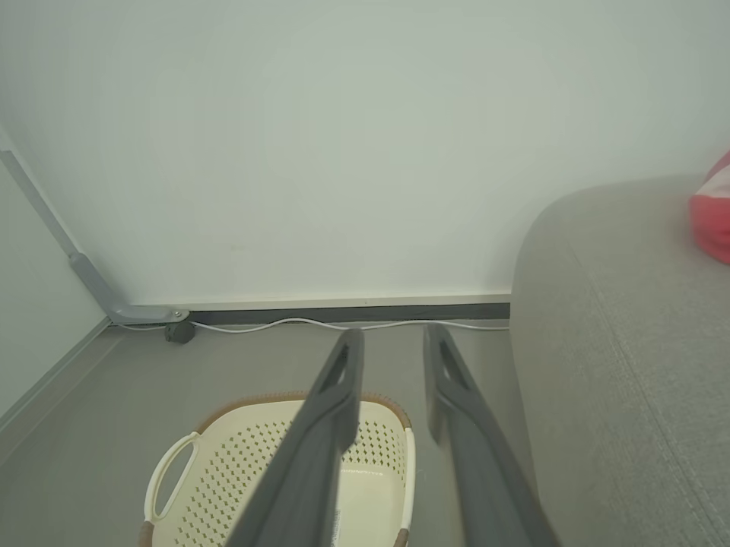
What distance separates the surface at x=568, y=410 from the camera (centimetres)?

Maybe 29.4 centimetres.

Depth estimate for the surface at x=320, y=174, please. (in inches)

It's 28.0 inches away.

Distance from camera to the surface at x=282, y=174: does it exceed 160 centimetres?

No

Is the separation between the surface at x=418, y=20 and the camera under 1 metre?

Yes

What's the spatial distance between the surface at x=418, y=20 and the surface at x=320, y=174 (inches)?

My estimate is 11.4 inches.

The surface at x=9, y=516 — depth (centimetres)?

About 61.5 centimetres.

